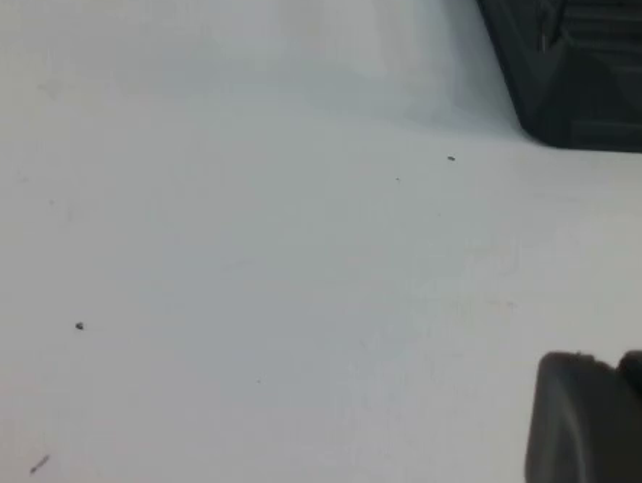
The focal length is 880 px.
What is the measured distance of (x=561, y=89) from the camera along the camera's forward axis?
364mm

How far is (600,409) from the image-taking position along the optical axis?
0.096 meters

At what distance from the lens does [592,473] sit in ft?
0.270

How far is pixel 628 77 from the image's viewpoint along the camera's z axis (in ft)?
1.184

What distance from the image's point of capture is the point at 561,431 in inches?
3.98

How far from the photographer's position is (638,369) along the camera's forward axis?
0.109 metres

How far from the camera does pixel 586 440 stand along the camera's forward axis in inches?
3.52
